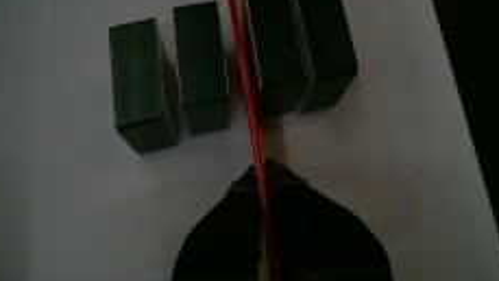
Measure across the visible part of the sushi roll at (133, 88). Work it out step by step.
Physical size ≈ 1.6 cm
Edge pixels: (114, 92), (161, 83)
Size in pixels = √((161 − 114)² + (92 − 83)²) = 48 px
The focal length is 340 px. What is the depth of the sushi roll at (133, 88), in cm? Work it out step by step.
Distance from the camera = focal length × physical size / size in pixels = 340 × 1.6 / 48 = 11.3 cm
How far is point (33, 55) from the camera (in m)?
0.155
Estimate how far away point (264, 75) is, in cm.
11.9
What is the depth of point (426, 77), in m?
0.155
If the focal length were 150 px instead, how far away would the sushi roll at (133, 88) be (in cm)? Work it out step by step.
Distance from the camera = focal length × physical size / size in pixels = 150 × 1.6 / 48 = 5.0 cm
